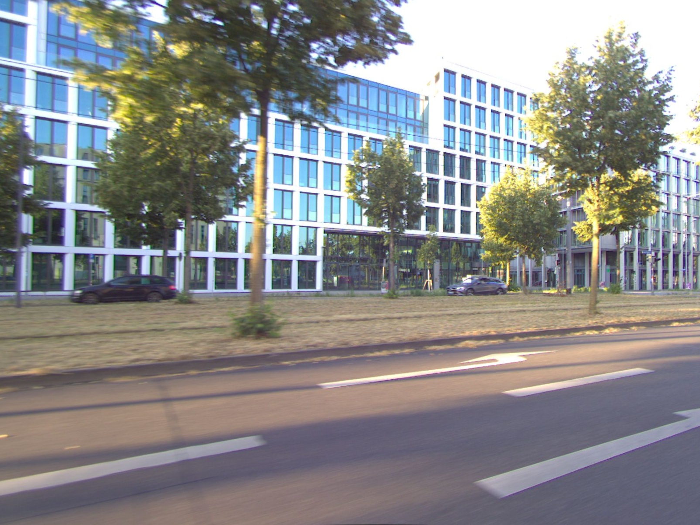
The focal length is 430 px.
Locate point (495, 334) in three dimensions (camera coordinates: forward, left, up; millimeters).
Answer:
(8977, -3099, -1463)

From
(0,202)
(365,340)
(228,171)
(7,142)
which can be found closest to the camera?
(365,340)

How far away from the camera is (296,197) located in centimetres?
4484

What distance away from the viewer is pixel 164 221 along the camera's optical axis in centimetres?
2567

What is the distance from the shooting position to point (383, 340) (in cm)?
784

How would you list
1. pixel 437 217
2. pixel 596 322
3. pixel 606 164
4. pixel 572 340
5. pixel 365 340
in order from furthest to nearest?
pixel 437 217, pixel 606 164, pixel 596 322, pixel 572 340, pixel 365 340

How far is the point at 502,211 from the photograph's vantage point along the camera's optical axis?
26.1 metres

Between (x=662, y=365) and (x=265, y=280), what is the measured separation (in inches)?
1540

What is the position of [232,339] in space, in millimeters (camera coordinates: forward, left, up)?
(7338, 1956, -1241)

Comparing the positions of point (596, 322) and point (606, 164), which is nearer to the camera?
point (596, 322)

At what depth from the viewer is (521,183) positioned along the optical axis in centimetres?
2682

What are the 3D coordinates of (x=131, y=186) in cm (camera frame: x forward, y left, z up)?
(1711, 832, 279)

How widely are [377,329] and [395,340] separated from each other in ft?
3.36

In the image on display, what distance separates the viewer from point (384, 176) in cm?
2098

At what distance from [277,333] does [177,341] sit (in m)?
1.68

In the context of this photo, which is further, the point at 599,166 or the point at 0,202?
the point at 0,202

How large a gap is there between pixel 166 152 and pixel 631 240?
79.0 metres

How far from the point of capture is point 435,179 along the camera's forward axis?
53299 millimetres

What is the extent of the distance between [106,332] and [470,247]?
53486mm

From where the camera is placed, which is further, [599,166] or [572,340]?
[599,166]

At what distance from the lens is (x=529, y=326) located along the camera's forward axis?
9.53m

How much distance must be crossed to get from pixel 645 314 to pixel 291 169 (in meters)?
37.3

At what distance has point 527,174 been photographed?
2649cm
